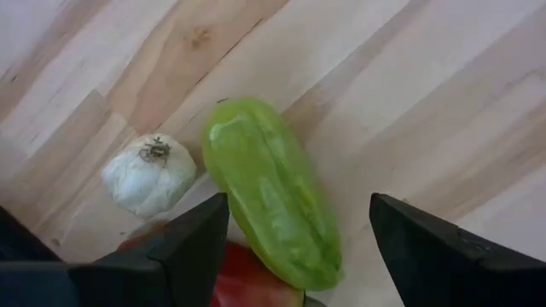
> If a robot mixed up left and right and fetched what it thought was the left one of the pepper at pixel (254, 157) and the white garlic bulb at pixel (148, 175) in this image, which would it bring, the white garlic bulb at pixel (148, 175) or the pepper at pixel (254, 157)?
The pepper
> Which way does the white garlic bulb at pixel (148, 175) slide in the picture if it's pulled toward the pepper at pixel (254, 157), left or right?
Right
